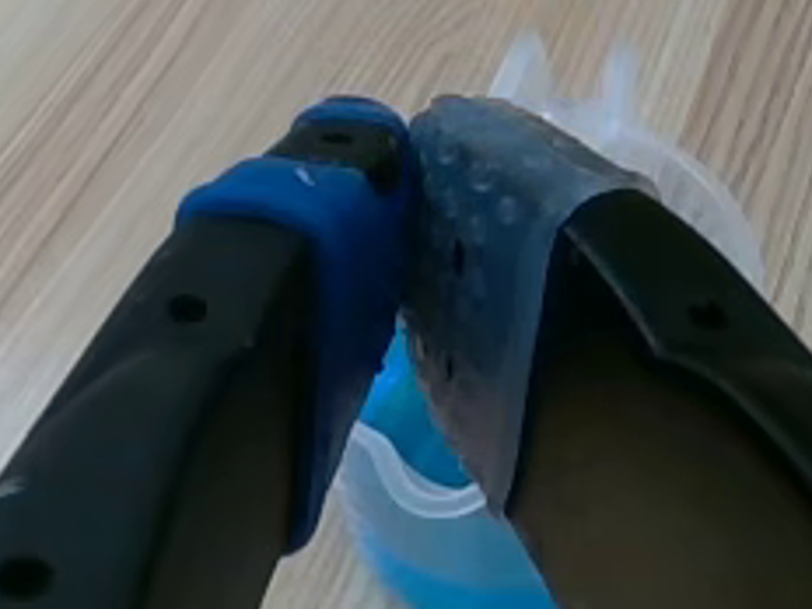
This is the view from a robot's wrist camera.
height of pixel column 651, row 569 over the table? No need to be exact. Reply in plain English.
Pixel column 651, row 569 is 8 inches above the table.
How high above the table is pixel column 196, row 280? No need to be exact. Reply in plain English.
Measured up from the table, pixel column 196, row 280 is at 8 inches.
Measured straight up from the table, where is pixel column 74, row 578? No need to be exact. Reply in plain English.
Relative to the table, the height of pixel column 74, row 578 is 9 inches.
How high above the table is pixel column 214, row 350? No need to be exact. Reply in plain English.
Relative to the table, the height of pixel column 214, row 350 is 8 inches.
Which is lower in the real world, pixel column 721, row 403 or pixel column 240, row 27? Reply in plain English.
The one that's lower is pixel column 240, row 27.
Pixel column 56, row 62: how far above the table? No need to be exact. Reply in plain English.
Measured up from the table, pixel column 56, row 62 is at 0 inches.
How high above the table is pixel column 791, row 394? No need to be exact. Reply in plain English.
Measured up from the table, pixel column 791, row 394 is at 8 inches.
